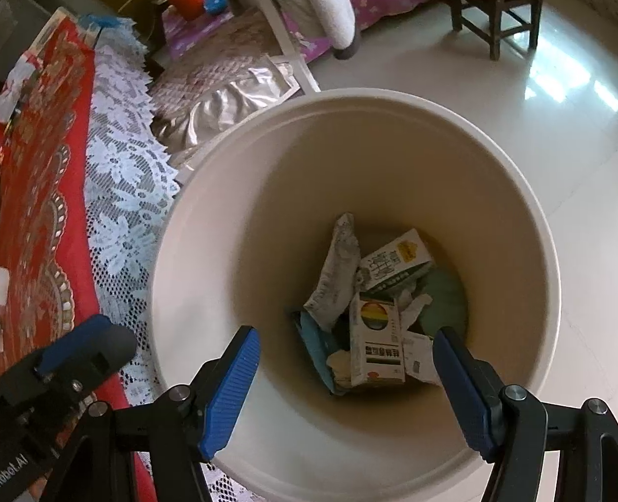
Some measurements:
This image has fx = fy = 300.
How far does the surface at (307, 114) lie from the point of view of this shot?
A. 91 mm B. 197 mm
B
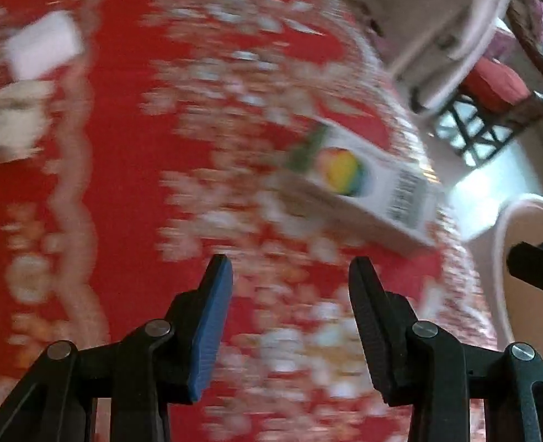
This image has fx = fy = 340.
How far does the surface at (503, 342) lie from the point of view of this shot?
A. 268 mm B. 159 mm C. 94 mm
A
